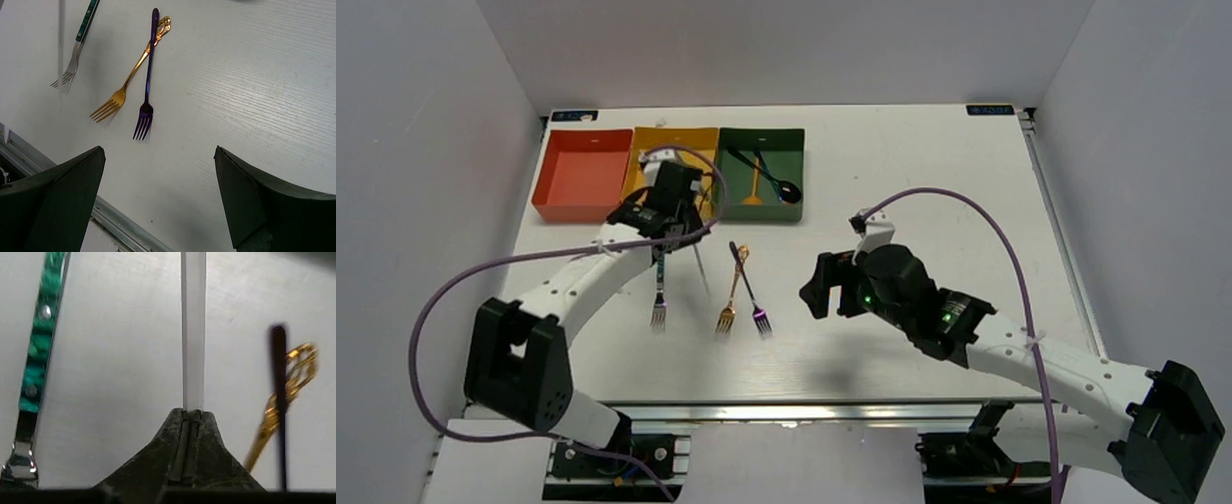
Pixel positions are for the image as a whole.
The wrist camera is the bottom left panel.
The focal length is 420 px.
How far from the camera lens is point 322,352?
0.271m

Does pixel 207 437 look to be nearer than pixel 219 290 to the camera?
Yes

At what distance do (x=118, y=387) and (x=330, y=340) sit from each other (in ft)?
0.468

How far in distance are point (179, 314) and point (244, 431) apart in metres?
0.089

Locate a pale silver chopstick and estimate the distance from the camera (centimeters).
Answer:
(192,305), 26.0 centimeters

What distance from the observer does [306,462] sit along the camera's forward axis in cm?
28.3

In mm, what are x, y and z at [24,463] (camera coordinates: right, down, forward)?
(-88, 53, 268)

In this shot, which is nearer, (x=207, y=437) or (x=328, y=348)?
(x=207, y=437)

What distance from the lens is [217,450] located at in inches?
4.05

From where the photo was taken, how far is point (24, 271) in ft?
0.820

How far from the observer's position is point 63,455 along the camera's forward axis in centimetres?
27.0

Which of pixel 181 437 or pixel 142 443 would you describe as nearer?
pixel 181 437

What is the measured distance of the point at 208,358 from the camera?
266mm

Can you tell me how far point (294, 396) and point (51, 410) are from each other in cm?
15.6

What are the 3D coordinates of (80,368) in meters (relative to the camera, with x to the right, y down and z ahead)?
(-0.053, -0.006, 0.262)

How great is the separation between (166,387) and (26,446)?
9.3 centimetres

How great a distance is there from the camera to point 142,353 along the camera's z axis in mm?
263

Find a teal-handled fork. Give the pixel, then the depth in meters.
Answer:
(42, 343), 0.249 meters

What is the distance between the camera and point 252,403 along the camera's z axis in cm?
27.3
